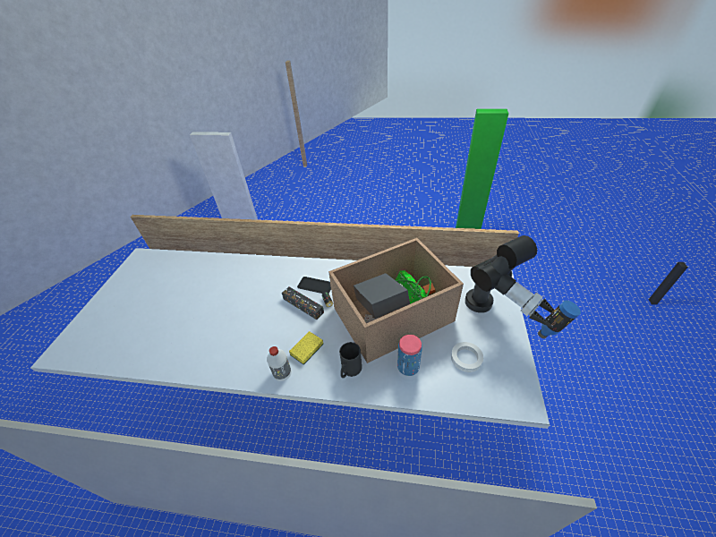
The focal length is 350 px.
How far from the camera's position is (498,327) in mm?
1393

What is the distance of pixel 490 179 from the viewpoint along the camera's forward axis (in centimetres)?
230.2

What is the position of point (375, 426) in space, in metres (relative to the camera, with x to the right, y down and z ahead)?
(0.100, 0.908, 2.039)

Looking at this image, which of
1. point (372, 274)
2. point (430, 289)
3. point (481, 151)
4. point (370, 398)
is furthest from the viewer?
point (481, 151)

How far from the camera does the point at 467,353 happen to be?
1.318 meters

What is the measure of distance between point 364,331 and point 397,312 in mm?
128

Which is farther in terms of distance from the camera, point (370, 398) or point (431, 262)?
point (431, 262)

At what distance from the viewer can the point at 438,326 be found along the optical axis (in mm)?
1384

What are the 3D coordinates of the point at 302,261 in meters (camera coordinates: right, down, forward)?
(-0.268, -0.033, 1.725)

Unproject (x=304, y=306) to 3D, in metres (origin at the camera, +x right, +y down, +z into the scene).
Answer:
(-0.220, 0.157, 1.464)

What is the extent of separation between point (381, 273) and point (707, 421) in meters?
2.069

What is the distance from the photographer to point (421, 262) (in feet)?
4.883

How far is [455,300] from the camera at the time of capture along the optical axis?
1318 millimetres

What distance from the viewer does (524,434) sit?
1.966 m

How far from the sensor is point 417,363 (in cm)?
121.7

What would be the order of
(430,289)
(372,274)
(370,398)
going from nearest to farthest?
(370,398)
(430,289)
(372,274)

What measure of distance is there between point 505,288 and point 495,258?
123 millimetres

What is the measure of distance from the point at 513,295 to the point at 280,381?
85.9 centimetres

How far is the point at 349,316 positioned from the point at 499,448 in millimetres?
1290

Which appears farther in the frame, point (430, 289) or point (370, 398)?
point (430, 289)

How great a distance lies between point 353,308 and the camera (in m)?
1.216

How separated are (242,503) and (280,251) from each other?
3.661 ft
